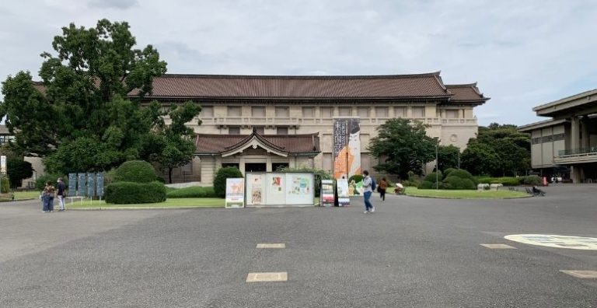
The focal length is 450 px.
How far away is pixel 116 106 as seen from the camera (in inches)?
1267

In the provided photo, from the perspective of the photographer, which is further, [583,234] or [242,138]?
[242,138]

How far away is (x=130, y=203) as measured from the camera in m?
25.9

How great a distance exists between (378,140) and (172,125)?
27242mm

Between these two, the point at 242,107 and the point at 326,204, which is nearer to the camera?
the point at 326,204

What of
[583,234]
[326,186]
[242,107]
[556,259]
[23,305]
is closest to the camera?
[23,305]

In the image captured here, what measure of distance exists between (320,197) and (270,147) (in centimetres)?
1997

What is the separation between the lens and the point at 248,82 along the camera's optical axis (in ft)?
205

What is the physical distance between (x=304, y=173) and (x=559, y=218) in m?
12.5

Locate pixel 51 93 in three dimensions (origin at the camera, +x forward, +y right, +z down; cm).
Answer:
(3281, -1815, -443)

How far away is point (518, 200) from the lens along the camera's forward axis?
29.4 meters

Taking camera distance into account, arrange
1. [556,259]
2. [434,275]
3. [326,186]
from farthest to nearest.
1. [326,186]
2. [556,259]
3. [434,275]

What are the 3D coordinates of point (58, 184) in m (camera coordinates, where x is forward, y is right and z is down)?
(22.56, -12.13, 1.55)

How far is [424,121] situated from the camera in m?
60.3

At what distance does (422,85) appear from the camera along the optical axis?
6178 centimetres

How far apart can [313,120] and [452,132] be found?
64.8 feet

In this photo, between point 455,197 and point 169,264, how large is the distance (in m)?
26.7

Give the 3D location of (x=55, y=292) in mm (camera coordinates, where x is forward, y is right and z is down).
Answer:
(6004, -3268, 1856)

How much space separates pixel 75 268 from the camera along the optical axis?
7.51 metres

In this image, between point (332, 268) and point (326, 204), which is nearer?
point (332, 268)

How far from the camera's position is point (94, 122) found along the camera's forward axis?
34344 mm

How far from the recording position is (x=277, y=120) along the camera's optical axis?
60094 millimetres

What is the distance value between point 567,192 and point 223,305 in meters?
38.4
